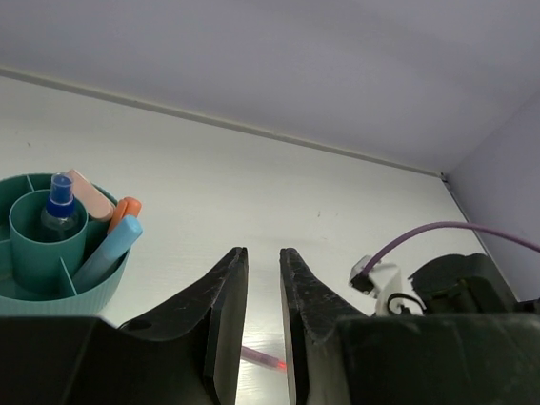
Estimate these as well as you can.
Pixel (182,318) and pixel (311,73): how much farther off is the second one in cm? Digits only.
64.8
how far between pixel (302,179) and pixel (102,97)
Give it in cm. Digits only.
38.6
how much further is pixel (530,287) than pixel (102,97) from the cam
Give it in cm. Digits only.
15.4
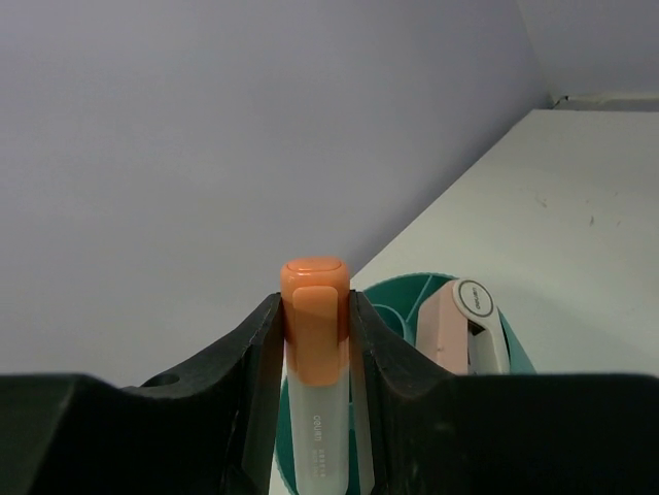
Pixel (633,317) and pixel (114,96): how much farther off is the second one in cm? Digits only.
10.5
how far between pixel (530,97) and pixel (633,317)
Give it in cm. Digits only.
35.2
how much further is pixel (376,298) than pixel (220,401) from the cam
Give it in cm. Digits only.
21.7
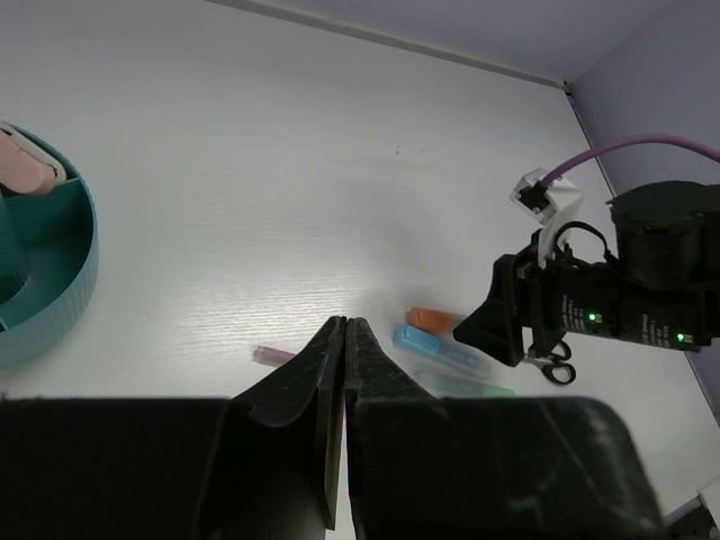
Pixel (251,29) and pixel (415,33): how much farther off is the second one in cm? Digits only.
15.1
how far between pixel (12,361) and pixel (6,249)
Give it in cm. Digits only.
7.5
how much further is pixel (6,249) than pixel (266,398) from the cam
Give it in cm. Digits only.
17.2
